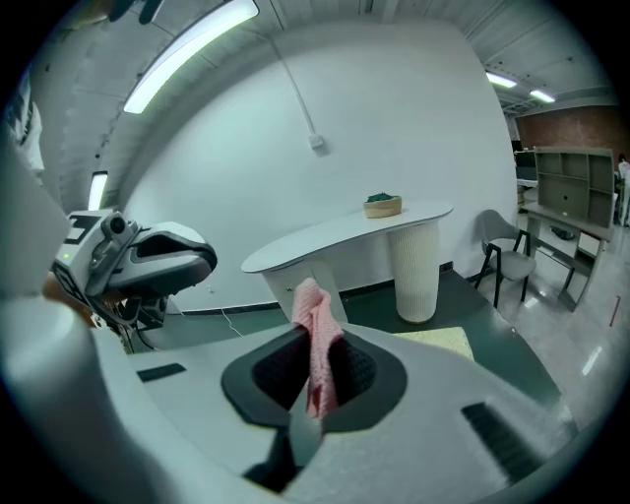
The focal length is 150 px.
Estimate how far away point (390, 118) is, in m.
0.804
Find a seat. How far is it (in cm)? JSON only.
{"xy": [439, 340], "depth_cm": 36.8}
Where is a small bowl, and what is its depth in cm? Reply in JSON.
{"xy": [383, 205], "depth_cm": 70.2}
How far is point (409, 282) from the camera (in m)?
0.768
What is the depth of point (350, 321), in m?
1.114
